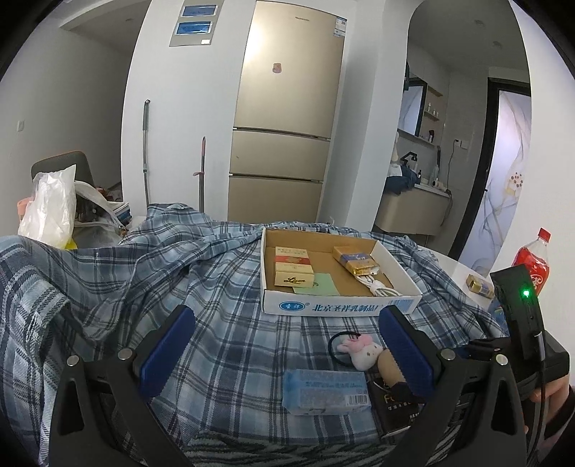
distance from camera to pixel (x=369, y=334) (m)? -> 0.263 m.
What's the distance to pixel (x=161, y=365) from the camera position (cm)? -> 6.5 cm.
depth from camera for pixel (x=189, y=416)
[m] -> 0.127 m.
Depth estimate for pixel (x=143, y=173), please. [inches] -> 54.5 in.
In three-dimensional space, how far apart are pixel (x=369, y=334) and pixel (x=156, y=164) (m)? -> 1.737 m.
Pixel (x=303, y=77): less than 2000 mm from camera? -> Yep.
